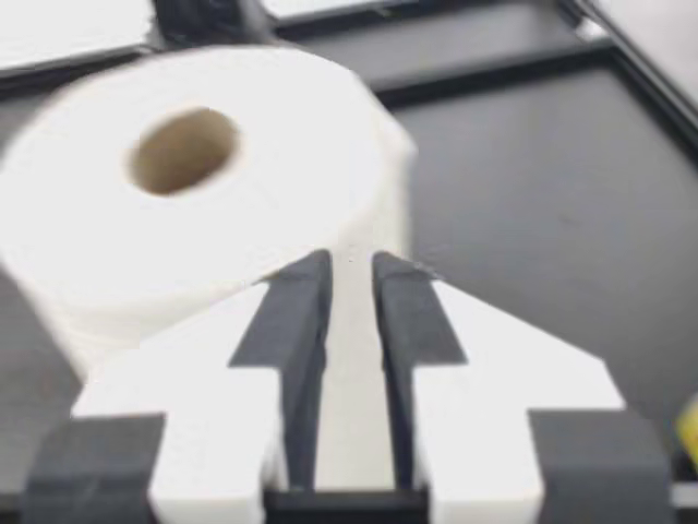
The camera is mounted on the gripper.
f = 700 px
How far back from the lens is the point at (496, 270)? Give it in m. around 0.557 m
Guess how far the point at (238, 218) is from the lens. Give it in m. around 0.213 m
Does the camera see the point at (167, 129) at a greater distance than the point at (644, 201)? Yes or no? no
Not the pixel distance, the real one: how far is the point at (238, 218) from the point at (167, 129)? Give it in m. around 0.061 m
